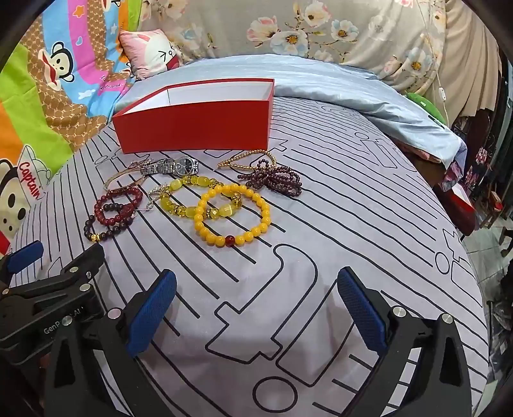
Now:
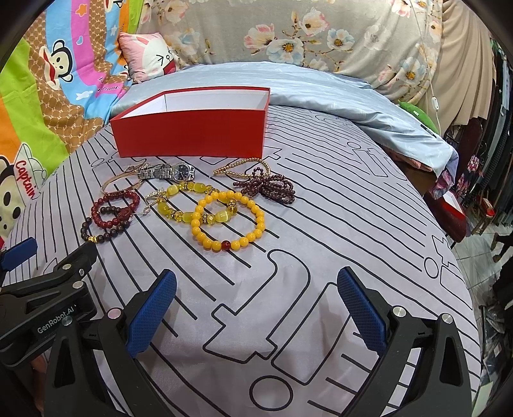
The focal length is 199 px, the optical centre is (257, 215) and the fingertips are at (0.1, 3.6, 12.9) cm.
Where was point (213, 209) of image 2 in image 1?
[217, 203]
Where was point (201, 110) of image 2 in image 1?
[204, 103]
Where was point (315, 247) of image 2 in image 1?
[323, 241]
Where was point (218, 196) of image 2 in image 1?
[222, 189]
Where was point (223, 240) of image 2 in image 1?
[227, 235]
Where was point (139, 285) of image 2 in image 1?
[142, 283]
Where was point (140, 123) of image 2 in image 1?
[143, 118]
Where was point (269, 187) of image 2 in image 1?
[274, 180]
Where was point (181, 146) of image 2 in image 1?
[185, 140]
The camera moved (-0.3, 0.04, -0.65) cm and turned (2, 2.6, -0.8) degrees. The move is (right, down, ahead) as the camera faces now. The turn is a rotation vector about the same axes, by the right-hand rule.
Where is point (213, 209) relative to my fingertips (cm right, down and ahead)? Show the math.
Match in image 1: (217, 203)
Lens distortion: small
Corrected for the turn = (217, 203) rotated by (-2, -2.6, 0.8) degrees = (208, 209)
Disparity in x = 208 - 213 = -5 px, too small to triangulate
Depth by eye ≈ 18.7 cm
Right of the camera = (x - centre x) · depth / focal length = (213 - 257) · 18.7 / 199 = -4.1 cm
Down from the camera = (y - centre y) · depth / focal length = (209 - 215) · 18.7 / 199 = -0.6 cm
Offset = (right, down, depth) - fingertips = (-4.1, -0.6, 18.7) - (0.1, 3.6, 12.9) = (-4.2, -4.2, 5.8) cm
If I closed now, would that point be between the fingertips? no
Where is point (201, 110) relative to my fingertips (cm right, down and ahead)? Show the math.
Match in image 1: (204, 103)
Lens distortion: too large to triangulate
Depth by eye ≈ 19.9 cm
Right of the camera ≈ -6.5 cm
Down from the camera ≈ -12.1 cm
Offset = (right, down, depth) - fingertips = (-6.5, -12.1, 19.9) - (0.1, 3.6, 12.9) = (-6.6, -15.7, 7.0) cm
If I closed now, would that point be between the fingertips? no
